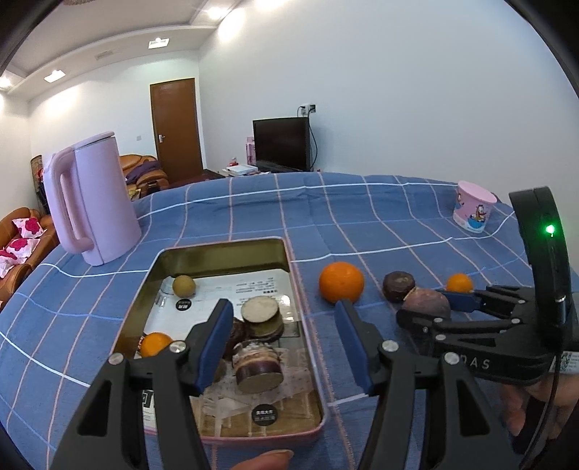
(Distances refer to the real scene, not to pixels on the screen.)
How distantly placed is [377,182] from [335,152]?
47.47 inches

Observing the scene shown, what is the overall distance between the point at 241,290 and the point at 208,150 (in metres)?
4.09

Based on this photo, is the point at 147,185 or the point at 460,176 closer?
the point at 460,176

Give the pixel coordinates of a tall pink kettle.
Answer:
(94, 202)

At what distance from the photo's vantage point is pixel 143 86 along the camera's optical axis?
8.341ft

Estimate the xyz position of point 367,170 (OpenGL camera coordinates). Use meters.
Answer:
(0.548, 0.500, -1.305)

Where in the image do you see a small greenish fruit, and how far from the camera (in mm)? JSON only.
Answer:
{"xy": [184, 285], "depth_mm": 217}

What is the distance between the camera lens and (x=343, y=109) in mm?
1245

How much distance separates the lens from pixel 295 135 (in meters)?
1.52

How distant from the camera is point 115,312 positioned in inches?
7.82

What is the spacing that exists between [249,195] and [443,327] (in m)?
0.36

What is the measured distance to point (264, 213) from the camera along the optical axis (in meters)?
0.38

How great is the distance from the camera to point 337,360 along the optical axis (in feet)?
0.53

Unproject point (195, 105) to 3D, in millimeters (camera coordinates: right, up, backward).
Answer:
(-1657, 2700, -3327)

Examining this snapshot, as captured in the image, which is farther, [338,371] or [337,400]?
[338,371]

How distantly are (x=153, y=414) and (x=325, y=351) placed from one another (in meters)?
0.15

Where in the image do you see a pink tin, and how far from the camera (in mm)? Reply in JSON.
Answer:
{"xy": [224, 249], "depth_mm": 246}

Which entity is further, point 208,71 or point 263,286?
point 208,71

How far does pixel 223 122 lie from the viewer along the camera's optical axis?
9.210 feet

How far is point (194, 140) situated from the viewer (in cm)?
365.3
